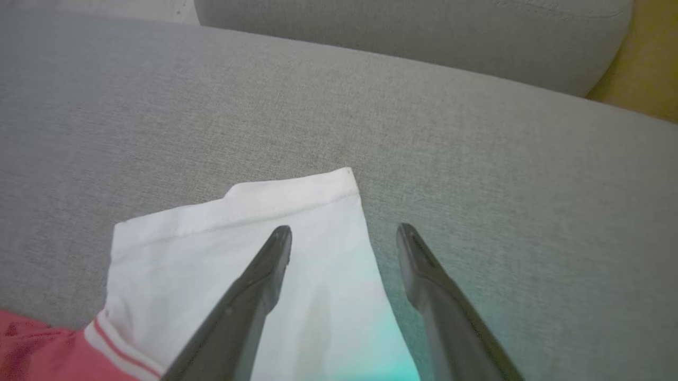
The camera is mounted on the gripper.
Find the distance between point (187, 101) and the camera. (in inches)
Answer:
7.3 in
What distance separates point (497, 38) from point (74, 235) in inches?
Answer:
16.5 in
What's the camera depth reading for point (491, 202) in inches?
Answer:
6.0 in
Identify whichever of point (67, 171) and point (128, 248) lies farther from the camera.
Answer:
point (67, 171)
